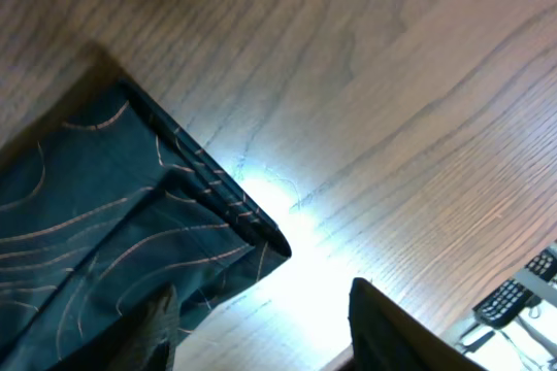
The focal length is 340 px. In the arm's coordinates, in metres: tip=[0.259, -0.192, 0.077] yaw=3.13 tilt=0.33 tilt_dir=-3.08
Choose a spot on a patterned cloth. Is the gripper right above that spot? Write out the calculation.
Patterned cloth: at (116, 215)
Where the gripper would land: (205, 186)
Offset right in the image ≈ -0.045 m
Offset up in the image ≈ -0.011 m
Image right, in the arm's axes = (cos(yaw), sin(yaw)) = (cos(3.13), sin(3.13)) = (-1.000, 0.012)
Image up, in the arm's axes = (-sin(yaw), cos(yaw)) = (-0.012, -1.000)
Move = offset right × image right + offset up × image up = -0.045 × (-1.000, 0.012) + (-0.011) × (-0.012, -1.000) = (0.045, 0.010) m
New position = tip + move = (0.259, -0.192) + (0.045, 0.010) = (0.304, -0.182) m
Length of the move = √(0.045² + 0.010²) = 0.046 m
Lined up (within 0.02 m)? 0.046 ≥ 0.02, so no
